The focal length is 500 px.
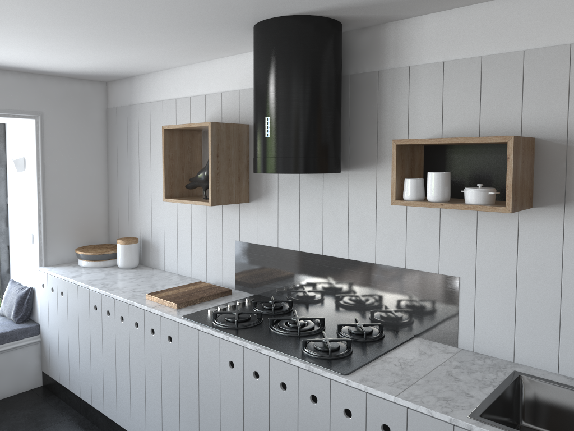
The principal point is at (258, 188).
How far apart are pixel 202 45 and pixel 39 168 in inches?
67.0

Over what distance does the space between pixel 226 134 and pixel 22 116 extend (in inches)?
66.7

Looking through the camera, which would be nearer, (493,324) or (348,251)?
(493,324)

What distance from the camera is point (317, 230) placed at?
8.38 ft

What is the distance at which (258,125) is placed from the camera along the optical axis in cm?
225

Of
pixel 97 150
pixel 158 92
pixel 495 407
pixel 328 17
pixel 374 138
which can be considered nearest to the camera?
pixel 495 407

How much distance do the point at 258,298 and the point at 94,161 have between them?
1.90 meters

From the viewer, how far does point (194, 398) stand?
7.87 feet

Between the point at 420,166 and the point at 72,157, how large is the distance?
2.69m

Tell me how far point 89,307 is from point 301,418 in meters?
1.70

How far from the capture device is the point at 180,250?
11.1 ft

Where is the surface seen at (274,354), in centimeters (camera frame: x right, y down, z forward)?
(7, 67, 202)

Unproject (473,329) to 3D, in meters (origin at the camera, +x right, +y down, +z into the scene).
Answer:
(0.88, 0.57, 2.02)

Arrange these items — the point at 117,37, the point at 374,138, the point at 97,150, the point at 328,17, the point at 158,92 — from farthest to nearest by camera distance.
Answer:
1. the point at 97,150
2. the point at 158,92
3. the point at 117,37
4. the point at 374,138
5. the point at 328,17

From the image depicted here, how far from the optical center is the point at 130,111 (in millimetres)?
3721

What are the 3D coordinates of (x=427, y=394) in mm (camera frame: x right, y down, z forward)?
(569, 690, 1662)

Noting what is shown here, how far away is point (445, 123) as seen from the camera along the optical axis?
207 cm

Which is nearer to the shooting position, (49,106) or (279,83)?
(279,83)

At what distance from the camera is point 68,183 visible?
3764mm

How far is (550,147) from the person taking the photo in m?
1.80

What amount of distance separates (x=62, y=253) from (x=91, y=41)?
72.0 inches

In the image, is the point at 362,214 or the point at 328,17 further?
the point at 362,214

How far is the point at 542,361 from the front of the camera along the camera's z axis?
6.07 feet
